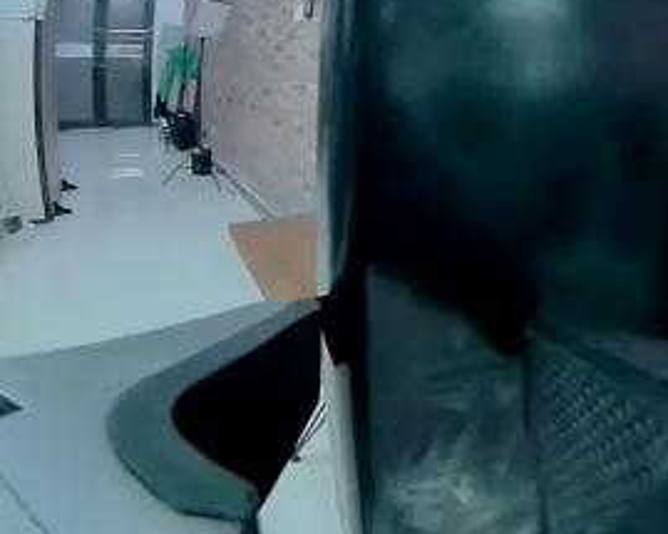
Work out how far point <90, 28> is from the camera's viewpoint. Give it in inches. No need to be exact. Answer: around 156 in
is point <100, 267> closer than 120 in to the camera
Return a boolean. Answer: true
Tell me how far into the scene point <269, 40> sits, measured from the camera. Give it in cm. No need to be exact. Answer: around 219 cm
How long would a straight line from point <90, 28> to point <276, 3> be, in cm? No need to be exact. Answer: around 366 cm
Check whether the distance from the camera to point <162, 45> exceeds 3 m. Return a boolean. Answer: true
